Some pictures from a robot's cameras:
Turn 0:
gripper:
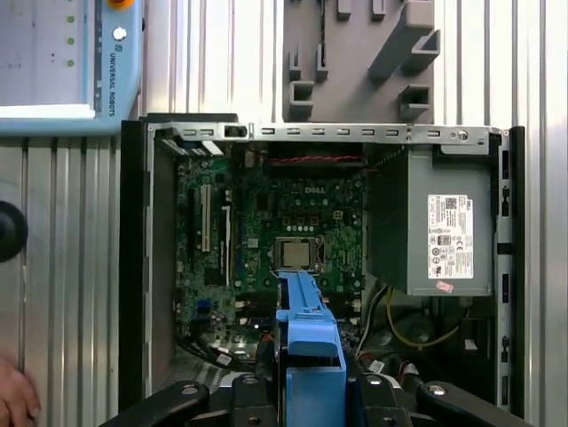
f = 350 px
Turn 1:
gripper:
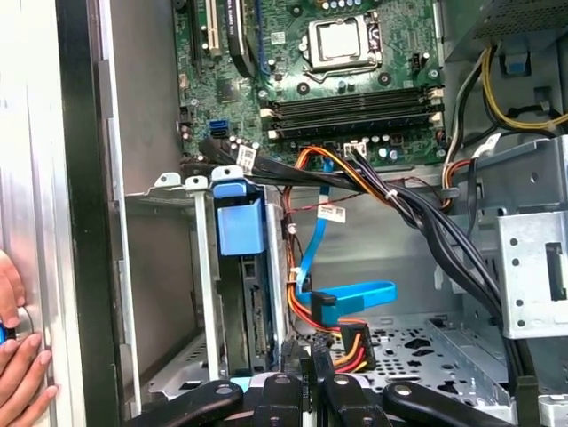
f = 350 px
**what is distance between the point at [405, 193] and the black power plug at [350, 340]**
about 13.0 centimeters

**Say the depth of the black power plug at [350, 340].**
about 18.8 centimeters

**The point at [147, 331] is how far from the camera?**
about 24.1 centimeters

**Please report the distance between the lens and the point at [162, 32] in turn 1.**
about 31.8 centimeters

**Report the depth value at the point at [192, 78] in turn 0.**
about 47.5 centimeters

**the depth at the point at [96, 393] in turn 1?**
about 18.1 centimeters

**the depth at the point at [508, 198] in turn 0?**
about 31.6 centimeters

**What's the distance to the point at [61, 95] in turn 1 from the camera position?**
about 18.3 centimeters

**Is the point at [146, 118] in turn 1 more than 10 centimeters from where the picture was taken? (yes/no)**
yes

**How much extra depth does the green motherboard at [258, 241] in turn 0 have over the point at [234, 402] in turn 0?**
about 36.3 centimeters

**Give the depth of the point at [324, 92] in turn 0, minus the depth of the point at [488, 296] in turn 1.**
26.9 centimeters

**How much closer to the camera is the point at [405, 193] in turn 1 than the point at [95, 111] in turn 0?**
16.9 centimeters

